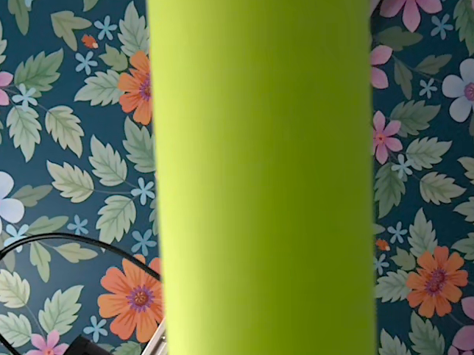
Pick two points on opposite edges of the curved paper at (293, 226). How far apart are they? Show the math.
Real size ≈ 2.4 cm
Endpoints: (159, 233), (371, 223)
Size in the image = sqrt((371 - 159)^2 + (233 - 223)^2) = 212 px
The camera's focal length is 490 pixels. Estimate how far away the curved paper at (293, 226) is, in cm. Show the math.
Distance = focal length * real size / size in the image = 490 * 2.4 / 212 = 5.5 cm
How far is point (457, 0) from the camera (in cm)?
74.5
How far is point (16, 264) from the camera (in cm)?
70.5
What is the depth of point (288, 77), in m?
0.050
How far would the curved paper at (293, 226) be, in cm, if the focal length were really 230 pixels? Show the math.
Distance = focal length * real size / size in the image = 230 * 2.4 / 212 = 2.6 cm
